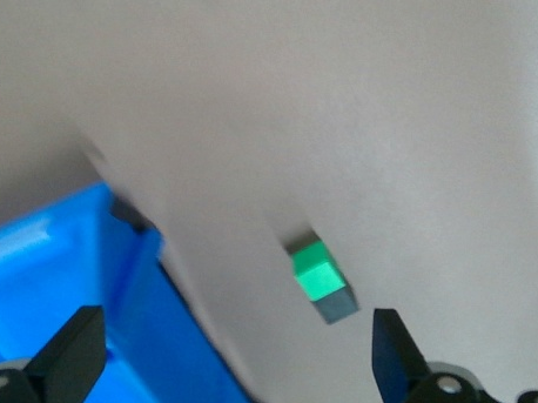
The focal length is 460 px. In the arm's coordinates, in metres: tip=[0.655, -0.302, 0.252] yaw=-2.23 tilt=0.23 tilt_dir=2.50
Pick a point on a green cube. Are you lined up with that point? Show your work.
Green cube: pixel (315, 271)
Spot straight below the gripper: (253, 152)
Gap right in the picture ~ 0.052 m
Gap up in the picture ~ -0.104 m
Picture right, in the arm's axes = (cos(yaw), sin(yaw)) = (cos(-2.23), sin(-2.23)) = (-0.612, -0.790)
Picture up, in the arm's axes = (-sin(yaw), cos(yaw)) = (0.790, -0.612)
Move = gap right * picture right + gap up * picture up = 0.052 * (-0.612, -0.790) + (-0.104) * (0.790, -0.612) = (-0.114, 0.023) m
Target = tip + move = (0.655, -0.302) + (-0.114, 0.023) = (0.541, -0.279) m
Length of the move = sqrt((-0.114)**2 + 0.023**2) = 0.116 m
Lined up (within 0.02 m)? 0.116 >= 0.02, so no
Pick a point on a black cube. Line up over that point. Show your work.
Black cube: pixel (336, 304)
Spot straight below the gripper: (253, 152)
Gap right in the picture ~ 0.074 m
Gap up in the picture ~ -0.149 m
Picture right, in the arm's axes = (cos(yaw), sin(yaw)) = (cos(-2.23), sin(-2.23)) = (-0.612, -0.790)
Picture up, in the arm's axes = (-sin(yaw), cos(yaw)) = (0.790, -0.612)
Move = gap right * picture right + gap up * picture up = 0.074 * (-0.612, -0.790) + (-0.149) * (0.790, -0.612) = (-0.163, 0.033) m
Target = tip + move = (0.655, -0.302) + (-0.163, 0.033) = (0.492, -0.269) m
Length of the move = sqrt((-0.163)**2 + 0.033**2) = 0.166 m
Lined up before the move (within 0.02 m)? 0.166 >= 0.02, so no
